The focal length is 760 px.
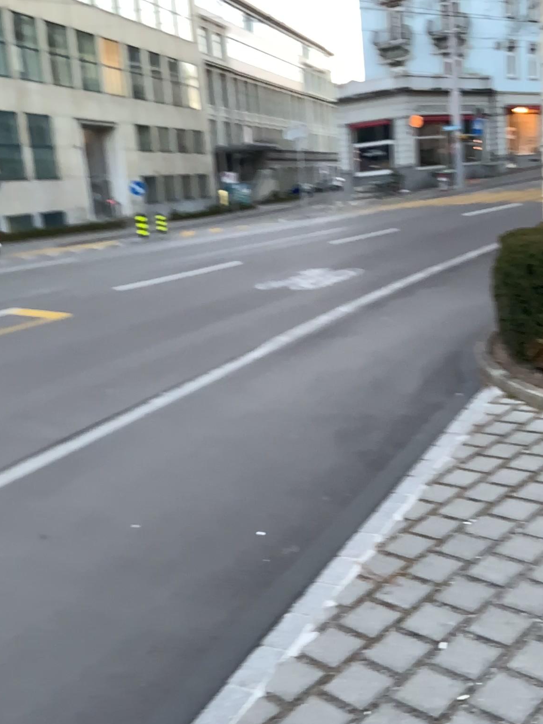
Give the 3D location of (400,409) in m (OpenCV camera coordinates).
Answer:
(0.81, 0.30, 4.74)

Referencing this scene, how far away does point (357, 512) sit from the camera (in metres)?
3.48

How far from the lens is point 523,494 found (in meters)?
3.38

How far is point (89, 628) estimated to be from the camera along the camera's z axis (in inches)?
111

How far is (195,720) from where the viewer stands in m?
2.27

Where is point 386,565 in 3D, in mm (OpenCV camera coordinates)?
(448, 792, 2984)

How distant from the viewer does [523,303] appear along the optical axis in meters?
4.63

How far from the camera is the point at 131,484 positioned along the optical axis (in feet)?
13.7

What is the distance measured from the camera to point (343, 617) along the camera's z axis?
105 inches

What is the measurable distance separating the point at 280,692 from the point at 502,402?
9.02ft

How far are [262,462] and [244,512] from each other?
0.61 m

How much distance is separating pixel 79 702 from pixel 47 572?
38.3 inches

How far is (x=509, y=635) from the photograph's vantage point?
243 cm

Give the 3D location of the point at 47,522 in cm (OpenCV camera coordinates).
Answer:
(-112, 80, 382)

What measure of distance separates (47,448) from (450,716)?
353 centimetres

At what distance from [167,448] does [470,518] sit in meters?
2.08

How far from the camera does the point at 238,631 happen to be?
268 centimetres
